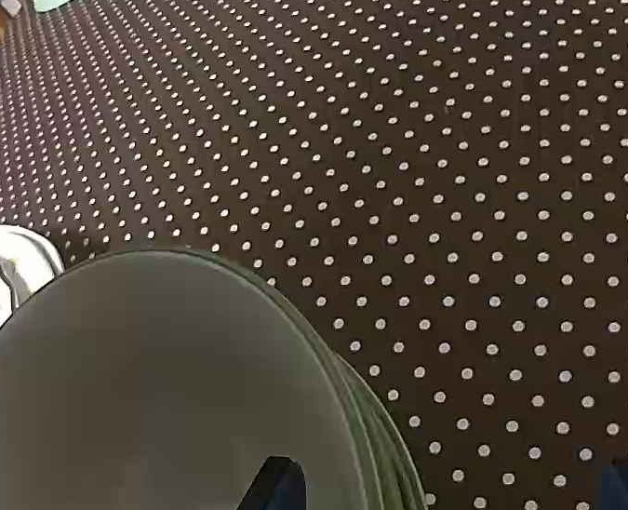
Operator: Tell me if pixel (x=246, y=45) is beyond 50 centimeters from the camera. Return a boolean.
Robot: false
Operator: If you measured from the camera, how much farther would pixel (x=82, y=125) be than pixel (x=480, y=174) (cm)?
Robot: It's 13.8 centimeters farther away.
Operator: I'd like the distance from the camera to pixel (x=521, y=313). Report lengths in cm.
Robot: 18.3 centimeters, roughly.
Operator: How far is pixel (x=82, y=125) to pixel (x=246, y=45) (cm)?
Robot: 12.3 centimeters or so.
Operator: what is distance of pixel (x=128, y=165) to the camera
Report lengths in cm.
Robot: Looks like 30.7 centimeters.
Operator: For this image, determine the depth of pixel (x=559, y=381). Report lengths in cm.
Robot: Close to 16.8 centimeters.
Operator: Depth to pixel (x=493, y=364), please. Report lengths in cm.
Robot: Maybe 17.9 centimeters.
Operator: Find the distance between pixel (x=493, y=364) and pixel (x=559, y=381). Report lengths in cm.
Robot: Around 2.3 centimeters.
